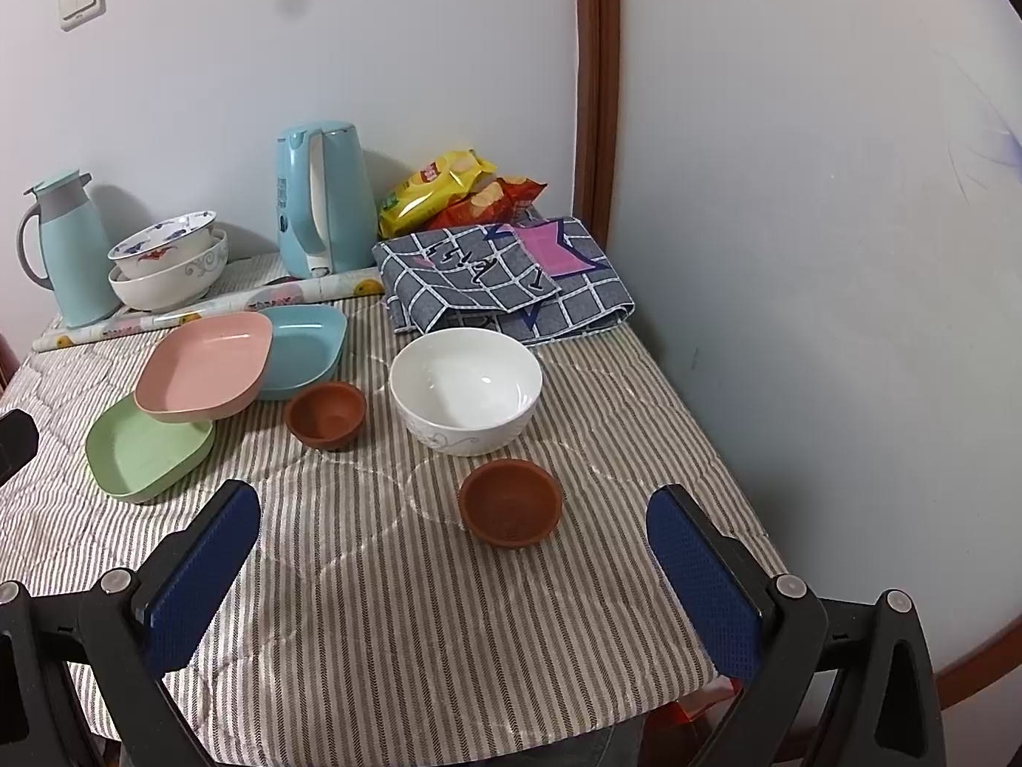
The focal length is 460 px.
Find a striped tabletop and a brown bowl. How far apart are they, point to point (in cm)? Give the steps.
Striped tabletop: at (372, 591), depth: about 27.9 cm
Brown bowl: at (510, 502), depth: about 32.0 cm
Gap across the image: about 11.1 cm
Depth gap = 32.0 - 27.9 = 4.1 cm
Total distance = sqrt(gap across the image^2 + depth gap^2) = sqrt(11.1^2 + 4.1^2) = 11.8 cm
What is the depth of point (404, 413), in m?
0.333
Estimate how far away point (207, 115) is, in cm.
55.1
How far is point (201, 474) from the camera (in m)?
0.353
